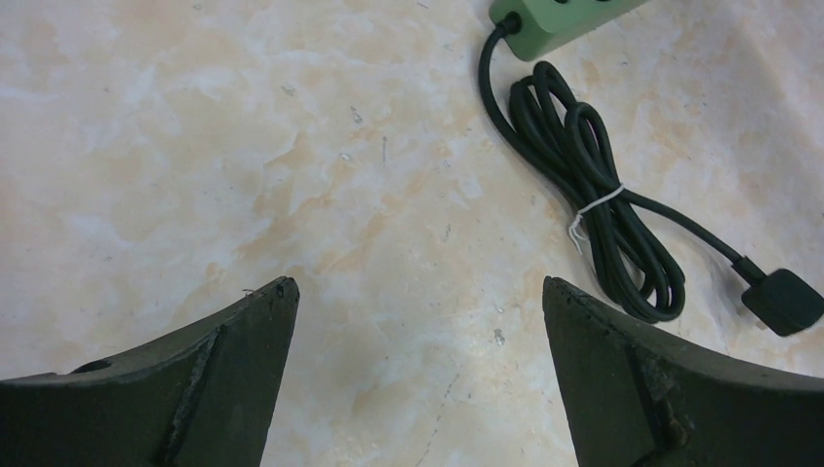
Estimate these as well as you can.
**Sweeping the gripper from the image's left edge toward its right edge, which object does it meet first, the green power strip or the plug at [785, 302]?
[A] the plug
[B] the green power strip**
B

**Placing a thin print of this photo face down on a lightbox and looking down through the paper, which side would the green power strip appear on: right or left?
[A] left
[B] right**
A

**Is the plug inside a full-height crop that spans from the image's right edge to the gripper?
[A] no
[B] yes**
B

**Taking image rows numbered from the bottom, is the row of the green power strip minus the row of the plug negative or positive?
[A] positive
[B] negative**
A

